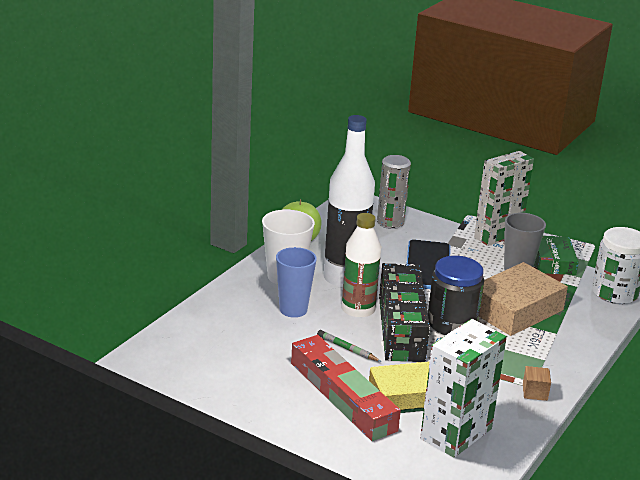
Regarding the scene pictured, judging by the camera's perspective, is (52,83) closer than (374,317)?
No

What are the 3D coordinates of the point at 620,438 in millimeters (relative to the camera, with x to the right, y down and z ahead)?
(710, 469, 2833)

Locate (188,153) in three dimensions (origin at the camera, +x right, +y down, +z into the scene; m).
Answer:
(-0.443, -0.292, 4.045)

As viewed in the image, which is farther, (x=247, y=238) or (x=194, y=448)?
(x=247, y=238)

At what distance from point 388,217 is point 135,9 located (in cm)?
331.8

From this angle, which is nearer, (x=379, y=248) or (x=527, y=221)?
(x=379, y=248)

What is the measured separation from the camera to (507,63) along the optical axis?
415.8 cm

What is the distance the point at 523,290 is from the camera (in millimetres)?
2006

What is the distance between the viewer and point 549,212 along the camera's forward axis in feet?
12.53

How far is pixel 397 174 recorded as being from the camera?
2208 mm

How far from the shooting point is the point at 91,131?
13.626 ft

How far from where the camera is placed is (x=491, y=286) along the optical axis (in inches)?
79.18

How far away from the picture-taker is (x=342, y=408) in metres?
1.76

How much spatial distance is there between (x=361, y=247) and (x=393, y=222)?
13.05 inches

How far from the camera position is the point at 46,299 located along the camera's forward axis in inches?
126.51

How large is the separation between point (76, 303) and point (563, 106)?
6.064 feet

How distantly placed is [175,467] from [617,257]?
3.589 ft
